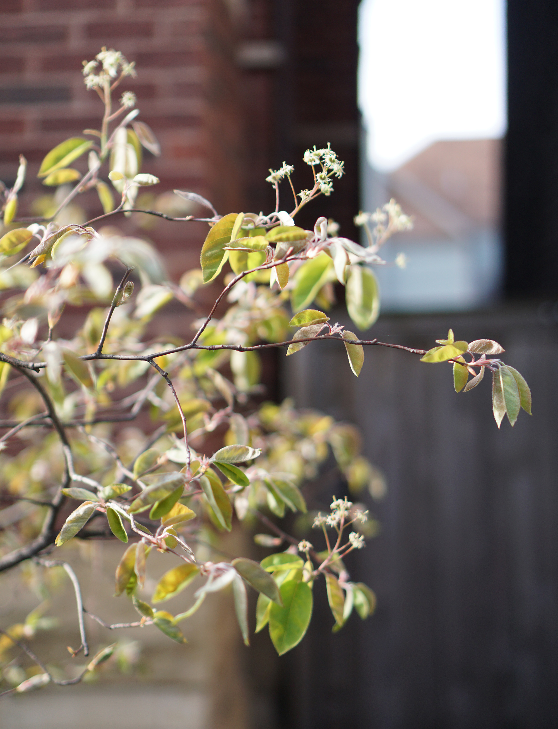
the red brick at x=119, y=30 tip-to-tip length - 0.20 m
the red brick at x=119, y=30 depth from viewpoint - 2.28 m
